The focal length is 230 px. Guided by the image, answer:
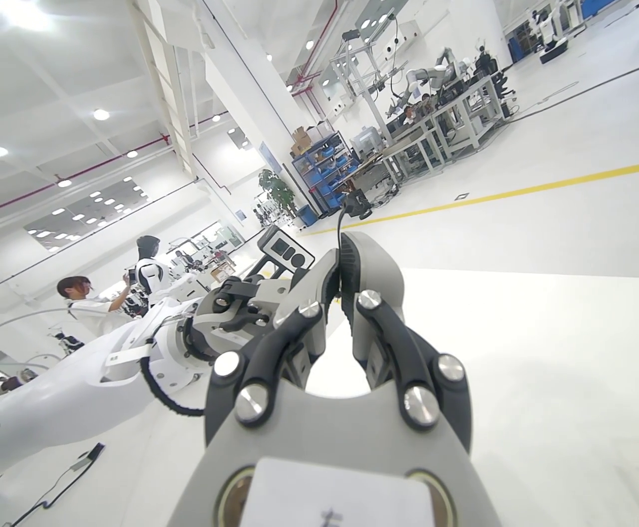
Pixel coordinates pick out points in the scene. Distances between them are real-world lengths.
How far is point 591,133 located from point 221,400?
3.145 m

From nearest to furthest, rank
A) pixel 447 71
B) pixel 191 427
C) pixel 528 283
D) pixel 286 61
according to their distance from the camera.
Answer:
pixel 528 283 → pixel 191 427 → pixel 447 71 → pixel 286 61

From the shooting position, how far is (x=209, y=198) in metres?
6.410

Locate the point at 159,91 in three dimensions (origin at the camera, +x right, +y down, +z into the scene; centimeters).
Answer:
(-393.5, -341.6, 489.0)

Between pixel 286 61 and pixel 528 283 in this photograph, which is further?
pixel 286 61

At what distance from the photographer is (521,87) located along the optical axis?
443.7 cm

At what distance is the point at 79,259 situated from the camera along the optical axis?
17.263 feet

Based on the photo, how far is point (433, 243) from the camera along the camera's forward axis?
1996 mm

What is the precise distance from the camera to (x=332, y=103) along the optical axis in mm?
6006

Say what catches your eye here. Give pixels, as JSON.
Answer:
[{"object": "zip tie", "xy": [343, 211]}]

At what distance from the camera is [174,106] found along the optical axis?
5101 mm

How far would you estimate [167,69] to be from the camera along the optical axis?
4283 millimetres

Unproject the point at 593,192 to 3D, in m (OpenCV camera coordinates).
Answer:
(1.636, -0.345, 1.427)

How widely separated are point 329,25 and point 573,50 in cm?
507.0

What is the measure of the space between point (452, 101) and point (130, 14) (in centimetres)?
547.4

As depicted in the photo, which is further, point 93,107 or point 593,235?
point 93,107

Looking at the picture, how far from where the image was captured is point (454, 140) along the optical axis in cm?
350.6

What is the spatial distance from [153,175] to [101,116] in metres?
1.664
